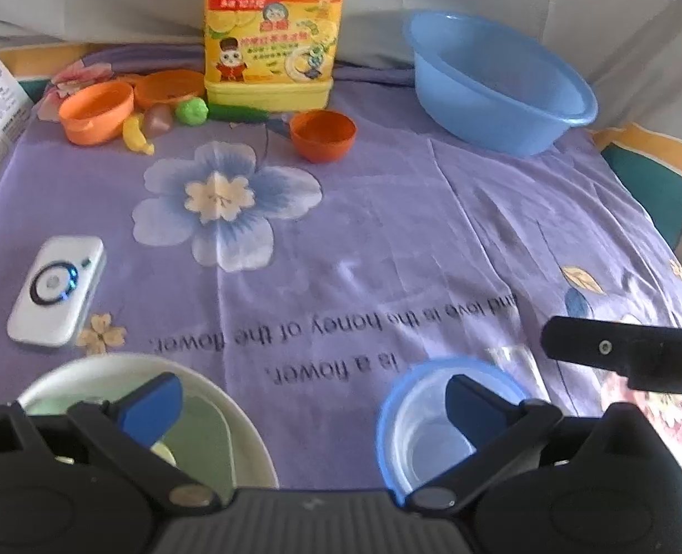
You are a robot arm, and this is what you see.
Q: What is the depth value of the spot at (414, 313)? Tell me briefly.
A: The spot at (414, 313) sits about 310 millimetres away.
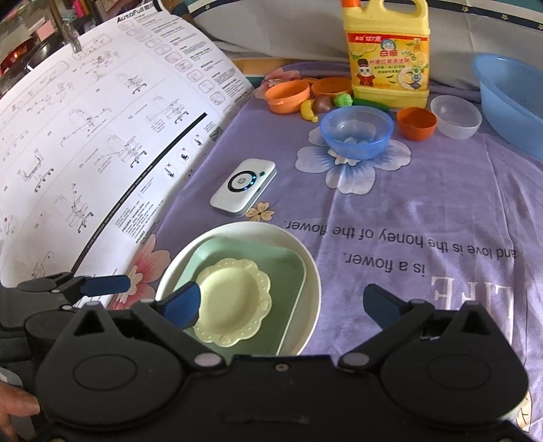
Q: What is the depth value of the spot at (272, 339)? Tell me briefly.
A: The spot at (272, 339) sits about 213 millimetres away.
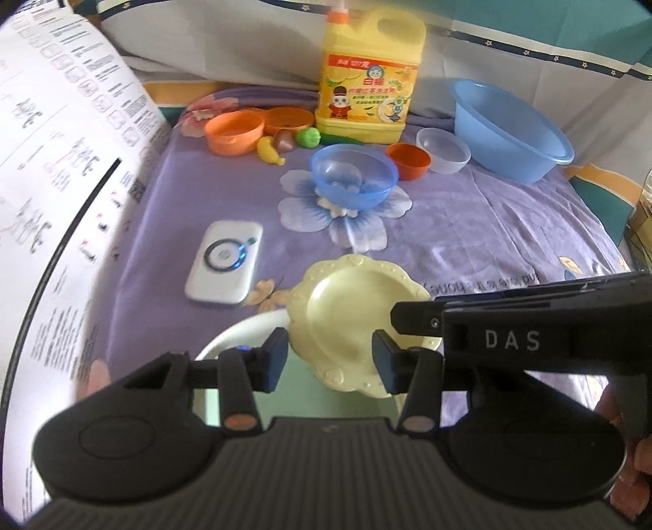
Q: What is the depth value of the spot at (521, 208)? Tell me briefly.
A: The spot at (521, 208) sits about 416 millimetres away.
